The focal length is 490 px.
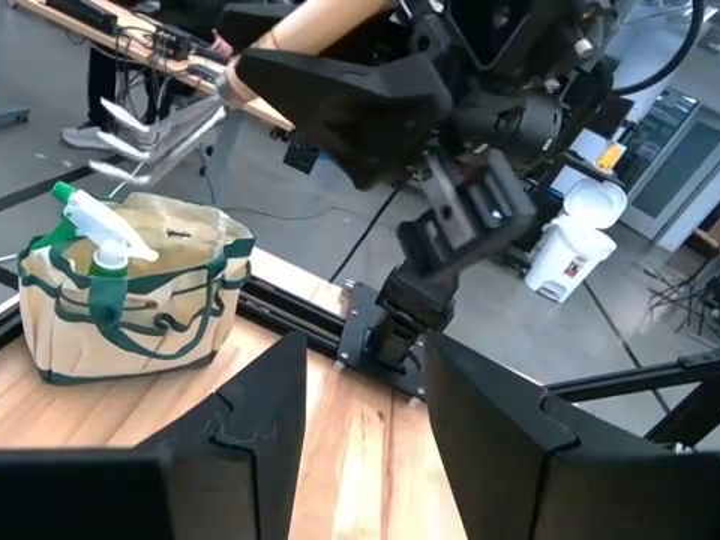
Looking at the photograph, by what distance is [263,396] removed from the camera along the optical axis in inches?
2.87

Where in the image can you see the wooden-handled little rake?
[164, 128]

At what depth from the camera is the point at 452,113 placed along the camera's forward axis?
0.229 metres

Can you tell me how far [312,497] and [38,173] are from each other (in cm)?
243.0

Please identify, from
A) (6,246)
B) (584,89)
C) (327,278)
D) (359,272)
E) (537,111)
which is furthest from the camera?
(359,272)

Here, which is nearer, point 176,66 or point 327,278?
point 176,66

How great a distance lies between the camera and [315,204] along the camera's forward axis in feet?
11.227

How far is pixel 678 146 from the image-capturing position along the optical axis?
5.404m

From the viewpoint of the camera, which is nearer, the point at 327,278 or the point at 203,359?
the point at 203,359

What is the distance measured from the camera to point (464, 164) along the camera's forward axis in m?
0.209

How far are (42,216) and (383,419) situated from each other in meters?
1.998

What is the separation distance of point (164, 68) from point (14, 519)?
2.004 m

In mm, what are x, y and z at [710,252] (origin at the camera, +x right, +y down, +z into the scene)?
(3531, -173, 5153)

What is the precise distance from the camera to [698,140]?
17.486ft

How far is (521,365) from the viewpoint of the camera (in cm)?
278.6

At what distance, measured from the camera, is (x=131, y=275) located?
38.6 cm

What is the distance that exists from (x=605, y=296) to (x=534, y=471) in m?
5.128

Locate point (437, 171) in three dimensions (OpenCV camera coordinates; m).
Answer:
(0.033, -0.043, 0.214)
